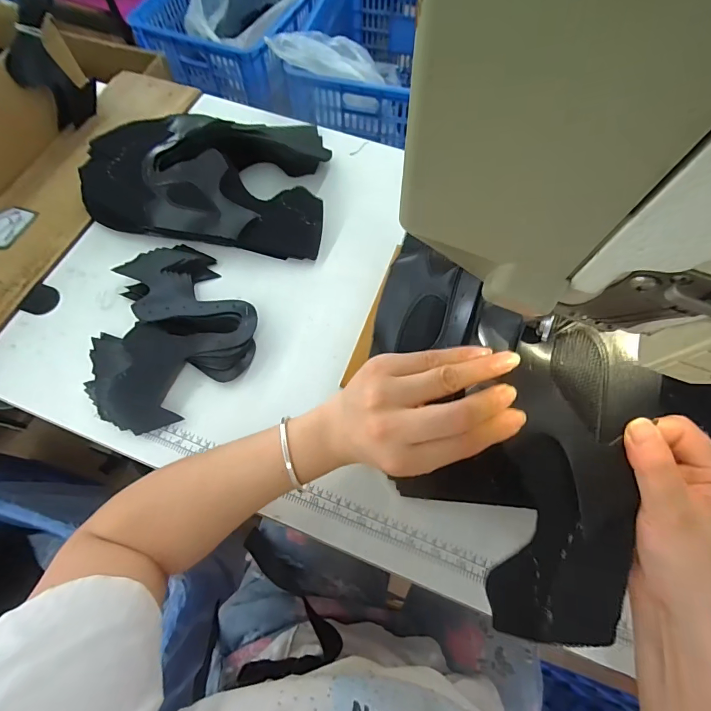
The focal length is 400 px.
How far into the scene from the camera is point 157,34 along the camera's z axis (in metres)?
1.08

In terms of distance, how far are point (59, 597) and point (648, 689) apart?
395mm

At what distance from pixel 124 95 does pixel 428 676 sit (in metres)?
0.88

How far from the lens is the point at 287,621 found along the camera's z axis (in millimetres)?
508

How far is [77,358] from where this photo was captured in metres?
0.46

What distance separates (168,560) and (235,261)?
0.35 m

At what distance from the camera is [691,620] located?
23.5 centimetres

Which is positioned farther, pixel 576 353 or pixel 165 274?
pixel 165 274

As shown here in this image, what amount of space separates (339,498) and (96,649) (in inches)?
9.03

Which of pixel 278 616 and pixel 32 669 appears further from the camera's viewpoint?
pixel 278 616

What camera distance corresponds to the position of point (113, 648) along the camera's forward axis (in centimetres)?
22.6

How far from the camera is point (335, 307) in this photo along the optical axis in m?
0.49

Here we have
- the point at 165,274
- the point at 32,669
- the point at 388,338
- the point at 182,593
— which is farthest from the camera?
the point at 182,593

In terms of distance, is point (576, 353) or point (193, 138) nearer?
point (576, 353)

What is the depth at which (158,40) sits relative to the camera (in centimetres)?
109.6

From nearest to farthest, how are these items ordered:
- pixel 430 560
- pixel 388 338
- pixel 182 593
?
pixel 388 338 → pixel 430 560 → pixel 182 593

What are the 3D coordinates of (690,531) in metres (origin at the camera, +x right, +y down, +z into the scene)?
(0.194, 0.102, 0.232)

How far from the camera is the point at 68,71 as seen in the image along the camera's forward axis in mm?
575

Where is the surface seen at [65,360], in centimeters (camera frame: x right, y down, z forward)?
(-33.1, 0.6, 45.7)

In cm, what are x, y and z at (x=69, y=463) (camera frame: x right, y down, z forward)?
(-100.8, 38.1, 140.8)

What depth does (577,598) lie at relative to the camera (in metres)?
0.25

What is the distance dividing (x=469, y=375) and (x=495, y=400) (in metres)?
0.02

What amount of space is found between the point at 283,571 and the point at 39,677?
376 millimetres
